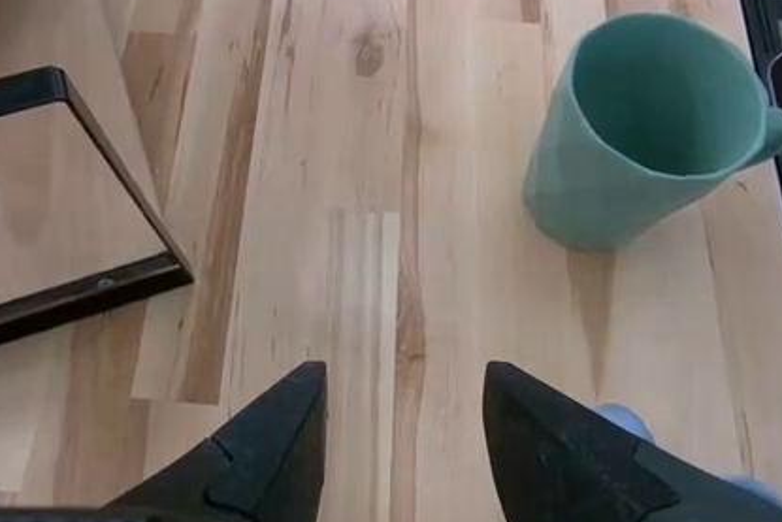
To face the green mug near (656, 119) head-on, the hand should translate 5.8 in to the right and 1.1 in up.
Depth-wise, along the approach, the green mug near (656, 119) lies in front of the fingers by 9.3 in.
